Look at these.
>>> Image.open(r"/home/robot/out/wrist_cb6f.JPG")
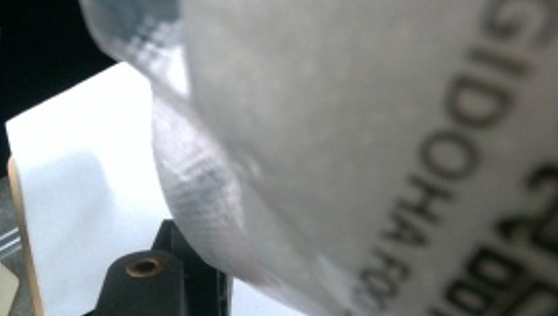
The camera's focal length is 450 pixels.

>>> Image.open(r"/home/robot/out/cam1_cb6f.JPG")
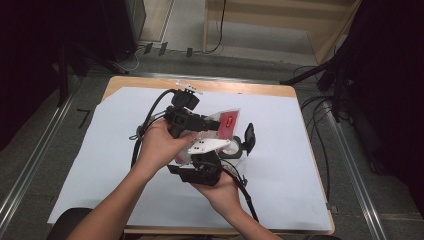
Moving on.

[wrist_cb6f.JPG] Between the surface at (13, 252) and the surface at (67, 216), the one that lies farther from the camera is the surface at (13, 252).
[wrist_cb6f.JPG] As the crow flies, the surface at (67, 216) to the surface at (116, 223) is 42mm.
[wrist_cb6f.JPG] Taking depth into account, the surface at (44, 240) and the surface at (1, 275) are 915mm apart.
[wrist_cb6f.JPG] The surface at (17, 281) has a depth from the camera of 1049mm.
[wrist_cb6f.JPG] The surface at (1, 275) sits 1017mm from the camera.
